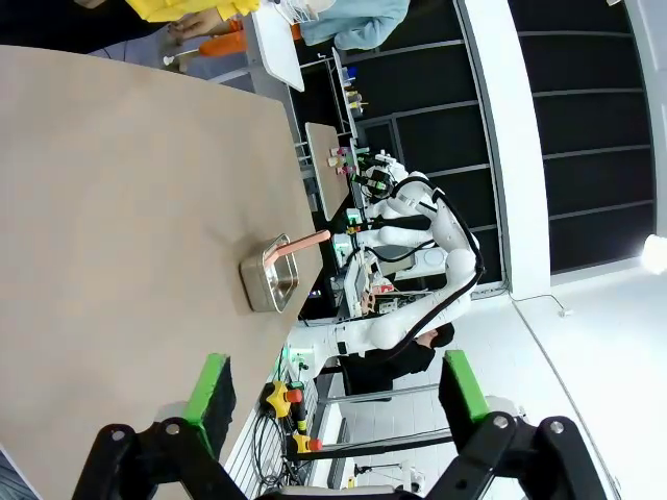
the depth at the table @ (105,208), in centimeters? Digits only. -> 37.7
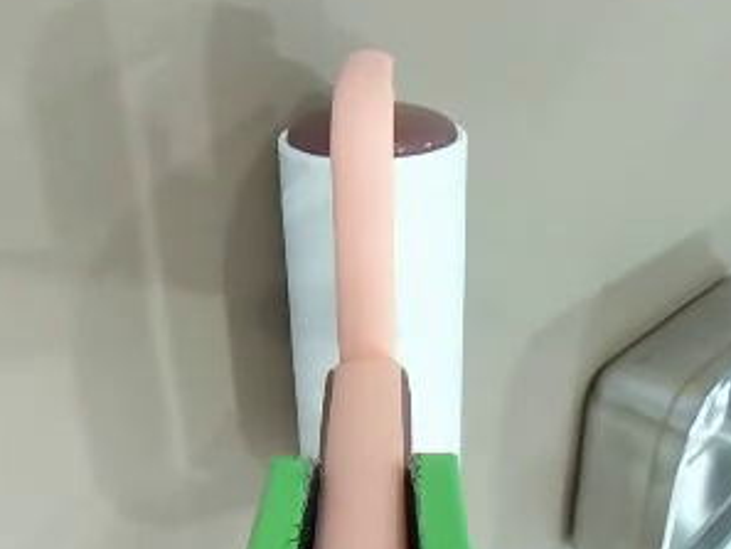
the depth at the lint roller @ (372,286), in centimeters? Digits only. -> 17.2
